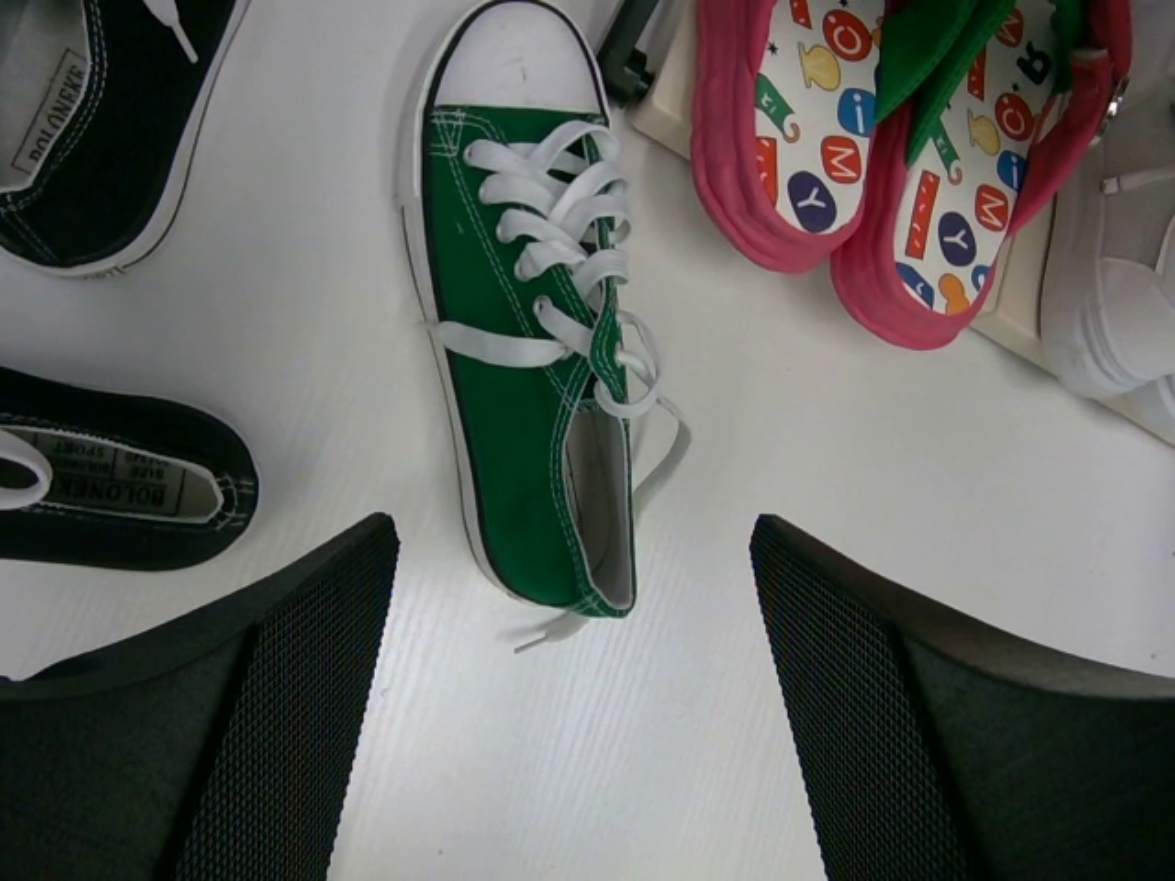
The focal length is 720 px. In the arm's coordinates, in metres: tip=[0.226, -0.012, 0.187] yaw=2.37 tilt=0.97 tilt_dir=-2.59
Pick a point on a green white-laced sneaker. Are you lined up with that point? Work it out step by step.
Green white-laced sneaker: at (511, 184)
Spot straight below the gripper: (437, 505)
Gap right in the image ≈ 0.015 m
Gap up in the image ≈ 0.122 m
Image right, in the arm's axes = (cos(yaw), sin(yaw)) = (cos(2.37), sin(2.37)) = (-0.717, 0.697)
Image up, in the arm's axes = (-sin(yaw), cos(yaw)) = (-0.697, -0.717)
Move = gap right × image right + gap up × image up = 0.015 × (-0.717, 0.697) + 0.122 × (-0.697, -0.717) = (-0.096, -0.077) m
Goal = tip + move = (0.226, -0.012) + (-0.096, -0.077) = (0.130, -0.089) m
Distance to move = √((-0.096)² + (-0.077)²) = 0.123 m
Lined up (within 0.02 m)? 0.123 ≥ 0.02, so no
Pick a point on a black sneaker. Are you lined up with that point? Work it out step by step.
Black sneaker: at (116, 481)
Spot straight below the gripper: (437, 505)
Gap right in the image ≈ -0.119 m
Gap up in the image ≈ 0.009 m
Image right, in the arm's axes = (cos(yaw), sin(yaw)) = (cos(2.37), sin(2.37)) = (-0.717, 0.697)
Image up, in the arm's axes = (-sin(yaw), cos(yaw)) = (-0.697, -0.717)
Move = gap right × image right + gap up × image up = -0.119 × (-0.717, 0.697) + 0.009 × (-0.697, -0.717) = (0.079, -0.089) m
Goal = tip + move = (0.226, -0.012) + (0.079, -0.089) = (0.305, -0.101) m
Distance to move = √(0.079² + (-0.089)²) = 0.119 m
Lined up (within 0.02 m)? 0.119 ≥ 0.02, so no
